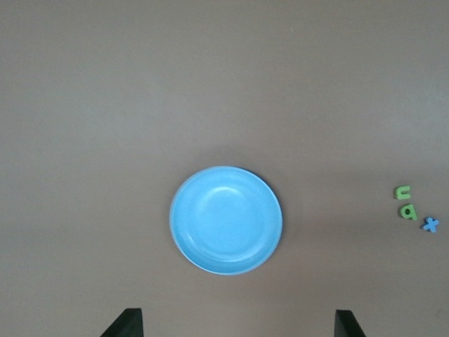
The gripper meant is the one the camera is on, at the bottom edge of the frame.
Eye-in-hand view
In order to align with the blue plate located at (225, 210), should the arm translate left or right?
left
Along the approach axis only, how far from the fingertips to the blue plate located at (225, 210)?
43.9 cm
